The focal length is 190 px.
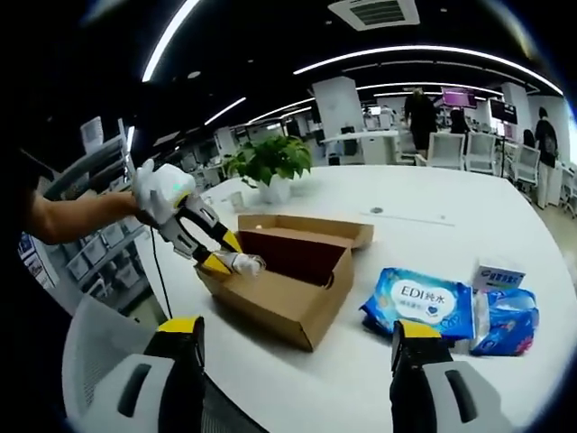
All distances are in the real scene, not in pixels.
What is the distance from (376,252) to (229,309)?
0.34 metres

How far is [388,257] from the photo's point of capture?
37.7 centimetres

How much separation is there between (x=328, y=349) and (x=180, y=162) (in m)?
6.66

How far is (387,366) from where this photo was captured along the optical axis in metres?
0.19

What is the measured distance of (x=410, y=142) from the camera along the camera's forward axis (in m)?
2.37

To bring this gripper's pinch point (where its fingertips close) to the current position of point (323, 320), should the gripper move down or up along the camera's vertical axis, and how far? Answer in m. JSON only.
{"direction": "down", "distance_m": 0.073}

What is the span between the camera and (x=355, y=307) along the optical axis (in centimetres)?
29.8

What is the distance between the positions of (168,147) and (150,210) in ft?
21.73

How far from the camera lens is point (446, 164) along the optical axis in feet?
4.92

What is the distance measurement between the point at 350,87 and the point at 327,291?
6.12m

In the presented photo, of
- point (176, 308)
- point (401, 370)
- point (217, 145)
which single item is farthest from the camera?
point (217, 145)

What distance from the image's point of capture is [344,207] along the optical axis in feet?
2.07

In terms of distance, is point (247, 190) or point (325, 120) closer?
point (247, 190)

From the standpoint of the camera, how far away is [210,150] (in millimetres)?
5449

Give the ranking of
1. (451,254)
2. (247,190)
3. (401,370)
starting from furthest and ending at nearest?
(247,190) > (451,254) > (401,370)

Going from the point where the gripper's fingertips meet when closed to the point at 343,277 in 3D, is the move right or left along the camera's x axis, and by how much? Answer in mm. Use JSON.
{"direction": "right", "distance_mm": 60}

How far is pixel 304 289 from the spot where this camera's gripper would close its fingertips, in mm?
242

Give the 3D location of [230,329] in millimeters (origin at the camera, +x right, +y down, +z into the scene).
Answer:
(-127, 187, 312)

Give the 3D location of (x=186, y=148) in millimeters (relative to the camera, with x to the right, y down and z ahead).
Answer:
(-3643, -2710, 5053)

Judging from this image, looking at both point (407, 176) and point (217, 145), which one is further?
point (217, 145)

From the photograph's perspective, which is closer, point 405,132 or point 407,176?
point 407,176

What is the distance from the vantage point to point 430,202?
52.1 centimetres

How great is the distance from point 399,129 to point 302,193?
2.63 meters

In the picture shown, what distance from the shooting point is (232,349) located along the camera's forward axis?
27.3 centimetres

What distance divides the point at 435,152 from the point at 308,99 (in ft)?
16.06

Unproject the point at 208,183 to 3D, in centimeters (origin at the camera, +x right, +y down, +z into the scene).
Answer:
(-286.0, -153.3, 555.2)

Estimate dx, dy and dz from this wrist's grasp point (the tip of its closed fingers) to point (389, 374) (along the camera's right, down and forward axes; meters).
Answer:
(0.112, 0.136, 0.051)
